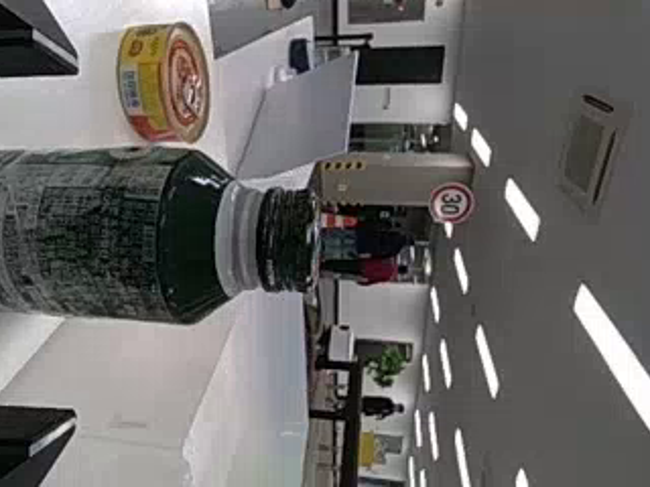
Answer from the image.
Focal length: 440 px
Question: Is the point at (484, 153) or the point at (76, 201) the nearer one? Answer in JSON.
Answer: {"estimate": "point at (76, 201)"}

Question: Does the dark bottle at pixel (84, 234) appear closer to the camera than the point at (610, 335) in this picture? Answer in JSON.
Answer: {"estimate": true}

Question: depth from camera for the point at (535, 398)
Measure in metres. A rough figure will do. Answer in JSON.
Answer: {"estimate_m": 4.9}

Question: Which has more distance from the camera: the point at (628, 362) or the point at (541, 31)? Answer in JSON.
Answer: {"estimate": "point at (541, 31)"}

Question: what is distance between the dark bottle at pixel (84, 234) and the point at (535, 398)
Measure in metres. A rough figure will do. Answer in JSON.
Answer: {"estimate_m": 5.5}

